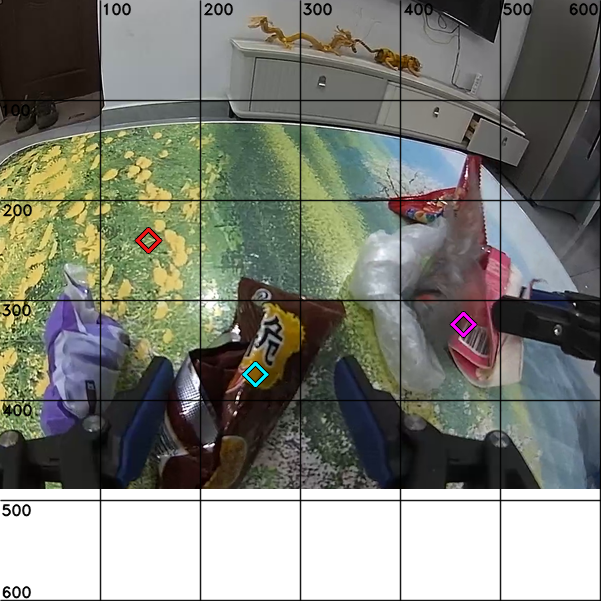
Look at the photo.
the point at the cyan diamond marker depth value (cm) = 8.8
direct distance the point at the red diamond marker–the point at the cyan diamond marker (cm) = 11.3
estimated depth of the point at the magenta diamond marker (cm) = 13.5
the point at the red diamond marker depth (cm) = 16.3
